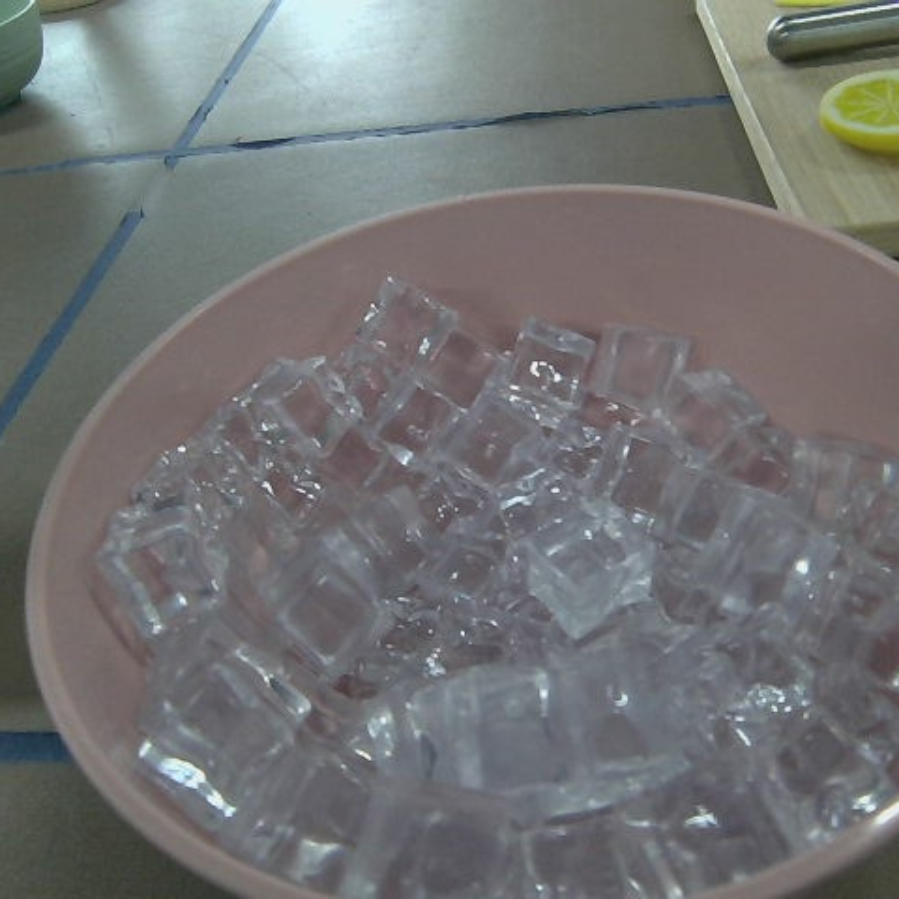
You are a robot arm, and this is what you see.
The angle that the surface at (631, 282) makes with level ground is 78 degrees.
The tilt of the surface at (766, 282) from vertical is 15 degrees.
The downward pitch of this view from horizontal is 43 degrees.
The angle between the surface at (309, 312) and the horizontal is 73 degrees.
